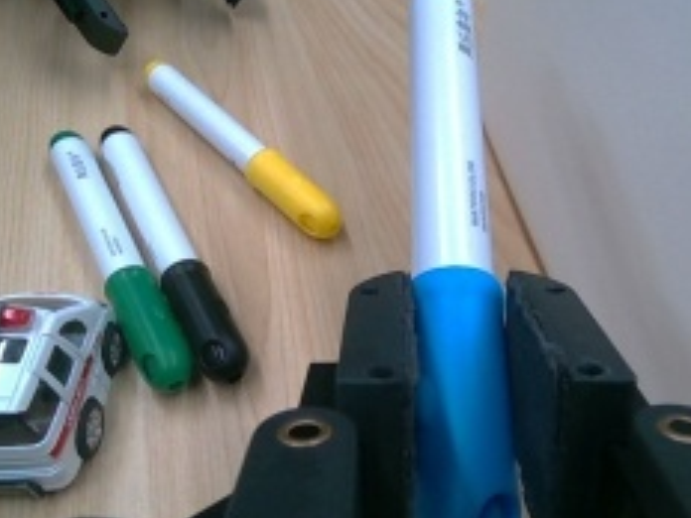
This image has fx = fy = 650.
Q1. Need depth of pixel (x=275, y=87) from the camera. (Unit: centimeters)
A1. ~32.3 cm.

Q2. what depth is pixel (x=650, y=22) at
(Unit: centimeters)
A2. ~14.6 cm.

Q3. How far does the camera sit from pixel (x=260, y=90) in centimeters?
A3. ~32.1 cm.

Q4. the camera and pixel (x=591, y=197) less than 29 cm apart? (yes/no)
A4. Yes.

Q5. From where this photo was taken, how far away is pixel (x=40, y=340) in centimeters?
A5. ~17.8 cm.

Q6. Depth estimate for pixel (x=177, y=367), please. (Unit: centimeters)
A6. ~20.1 cm.

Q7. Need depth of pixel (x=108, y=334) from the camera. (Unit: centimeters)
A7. ~20.9 cm.

